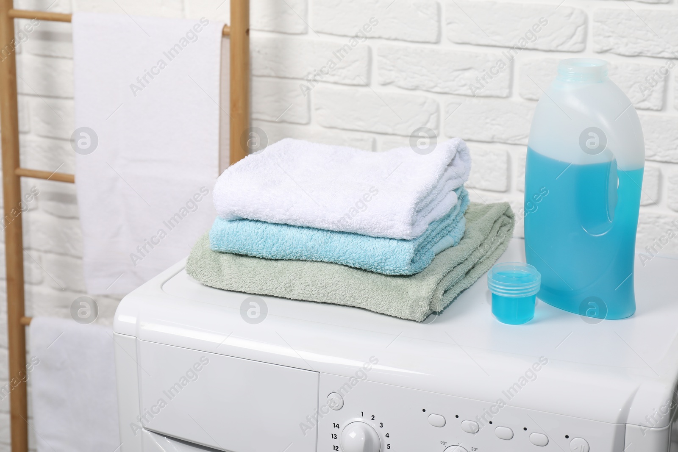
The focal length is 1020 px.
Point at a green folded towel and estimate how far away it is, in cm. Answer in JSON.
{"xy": [362, 281], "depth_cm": 109.6}
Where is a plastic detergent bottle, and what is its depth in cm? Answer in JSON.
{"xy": [584, 192], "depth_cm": 105.4}
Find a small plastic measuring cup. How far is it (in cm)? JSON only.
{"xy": [514, 291], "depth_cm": 106.0}
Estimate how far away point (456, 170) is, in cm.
121.9
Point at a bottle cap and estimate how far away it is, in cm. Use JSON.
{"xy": [514, 279], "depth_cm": 107.5}
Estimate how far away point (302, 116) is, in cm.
153.8
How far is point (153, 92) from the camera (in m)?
1.514
